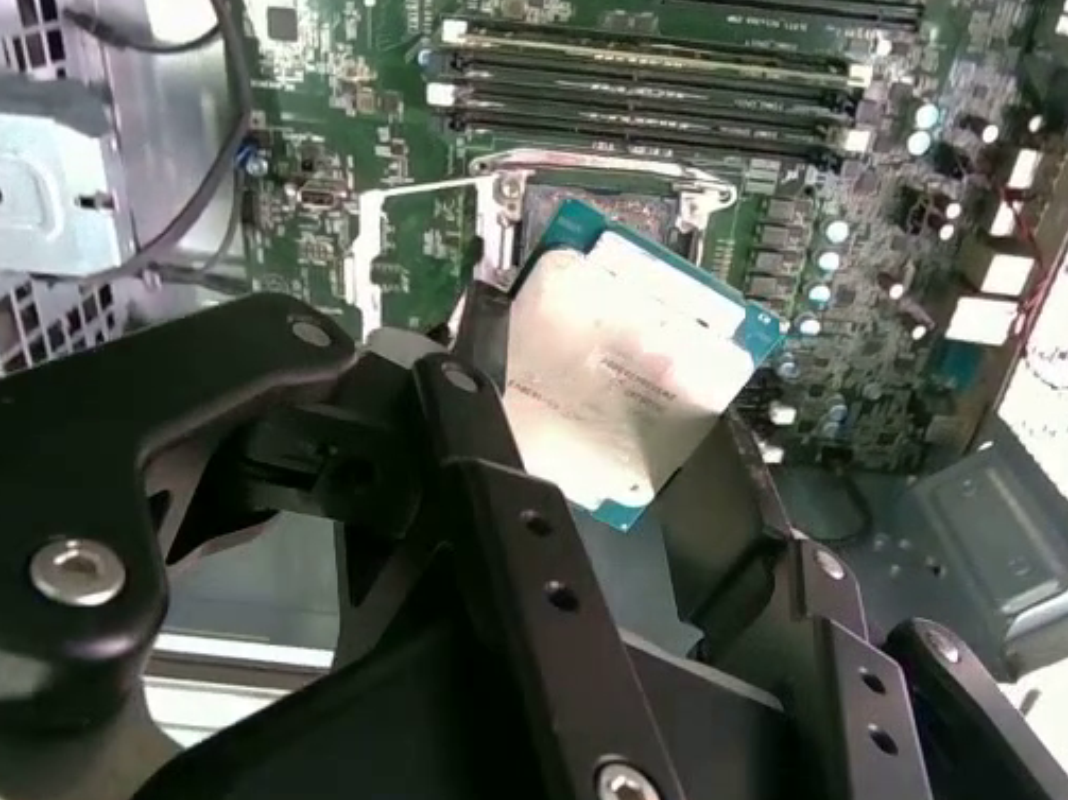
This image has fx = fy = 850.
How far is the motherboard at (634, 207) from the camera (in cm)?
32.7
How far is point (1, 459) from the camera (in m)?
0.071
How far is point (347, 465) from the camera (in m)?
0.109
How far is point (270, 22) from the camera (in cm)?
29.9
